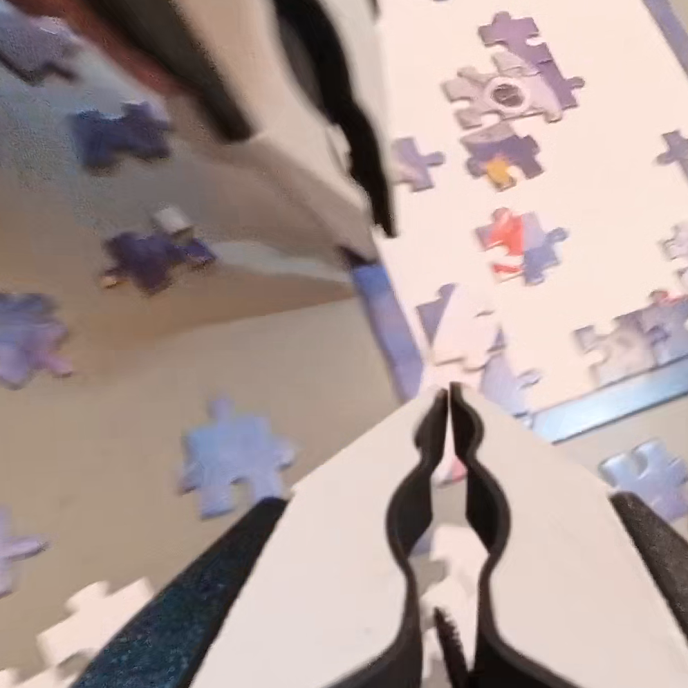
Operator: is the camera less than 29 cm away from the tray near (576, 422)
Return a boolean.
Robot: True
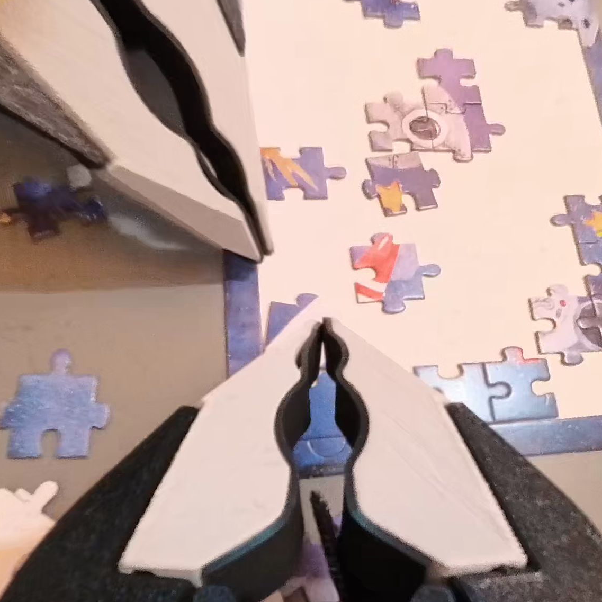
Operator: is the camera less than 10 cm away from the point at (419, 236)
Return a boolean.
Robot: False
